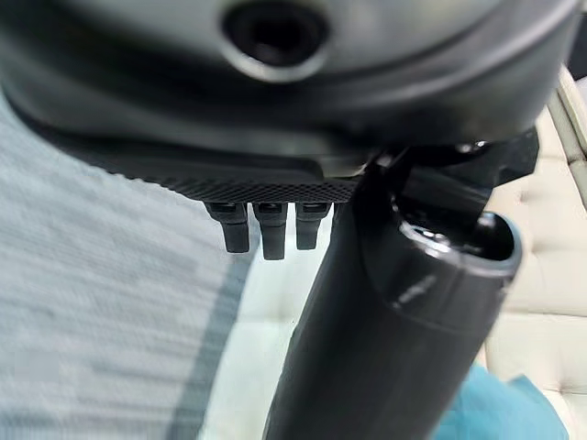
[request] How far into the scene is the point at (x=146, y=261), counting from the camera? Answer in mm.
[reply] roughly 622 mm
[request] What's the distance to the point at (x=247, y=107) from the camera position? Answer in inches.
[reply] roughly 2.1 in
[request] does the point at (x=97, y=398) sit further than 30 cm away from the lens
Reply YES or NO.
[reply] YES
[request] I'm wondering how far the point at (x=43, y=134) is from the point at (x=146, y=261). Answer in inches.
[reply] roughly 25.4 in
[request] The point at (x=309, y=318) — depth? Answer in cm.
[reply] roughly 7.7 cm
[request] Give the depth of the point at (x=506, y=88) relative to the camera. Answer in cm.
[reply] roughly 5.0 cm
